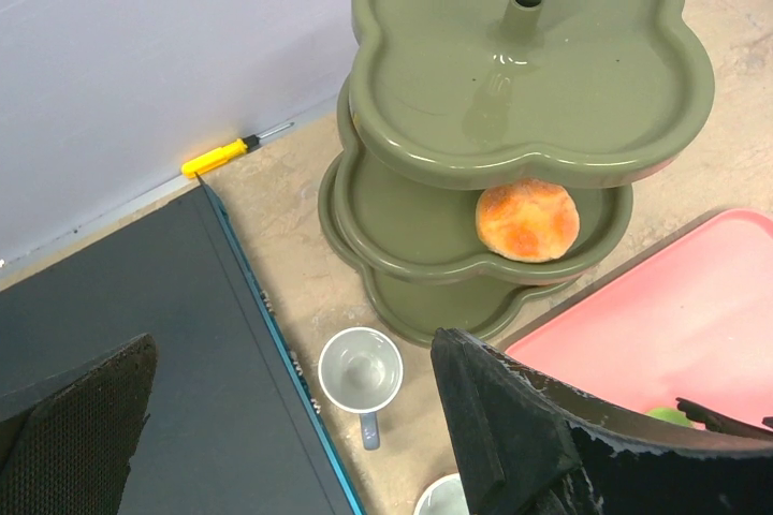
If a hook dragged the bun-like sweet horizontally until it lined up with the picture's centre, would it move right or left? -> left
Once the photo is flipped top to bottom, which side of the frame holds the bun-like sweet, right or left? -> right
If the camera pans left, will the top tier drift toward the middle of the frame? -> no
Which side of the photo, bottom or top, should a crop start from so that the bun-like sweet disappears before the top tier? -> bottom
